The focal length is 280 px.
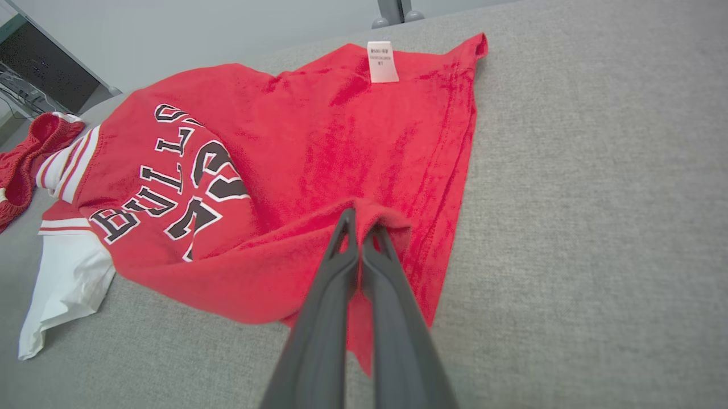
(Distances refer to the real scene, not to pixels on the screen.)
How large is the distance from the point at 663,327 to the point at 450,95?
0.172 meters

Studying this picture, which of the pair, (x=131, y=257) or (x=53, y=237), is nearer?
(x=131, y=257)

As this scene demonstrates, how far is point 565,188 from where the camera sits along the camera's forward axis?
0.493 feet

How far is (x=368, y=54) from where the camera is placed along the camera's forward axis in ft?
0.708

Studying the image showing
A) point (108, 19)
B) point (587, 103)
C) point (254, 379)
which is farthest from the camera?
point (108, 19)

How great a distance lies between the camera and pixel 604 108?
0.553ft

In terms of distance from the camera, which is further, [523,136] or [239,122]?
[239,122]

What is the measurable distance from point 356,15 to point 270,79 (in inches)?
16.14

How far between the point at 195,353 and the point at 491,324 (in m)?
0.174

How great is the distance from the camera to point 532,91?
0.632ft

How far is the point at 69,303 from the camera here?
193 millimetres

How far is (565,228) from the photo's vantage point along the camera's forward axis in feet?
0.459

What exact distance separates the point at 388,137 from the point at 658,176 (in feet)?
0.505

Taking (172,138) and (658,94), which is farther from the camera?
(172,138)

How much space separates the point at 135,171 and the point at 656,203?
1.264 ft

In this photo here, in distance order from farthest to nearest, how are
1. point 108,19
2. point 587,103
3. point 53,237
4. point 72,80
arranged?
point 72,80 > point 108,19 > point 53,237 > point 587,103

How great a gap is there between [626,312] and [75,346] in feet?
1.184

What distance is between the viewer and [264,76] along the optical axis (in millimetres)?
275

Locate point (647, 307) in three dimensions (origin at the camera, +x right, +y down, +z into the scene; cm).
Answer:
(12.5, 4.6, 11.4)

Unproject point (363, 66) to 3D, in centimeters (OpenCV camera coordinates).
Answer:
(0.2, -11.5, 23.4)

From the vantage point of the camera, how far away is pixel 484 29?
251 mm

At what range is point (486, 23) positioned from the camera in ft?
0.849

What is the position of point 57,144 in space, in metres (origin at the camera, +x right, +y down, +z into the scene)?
(-0.476, -0.091, 0.411)
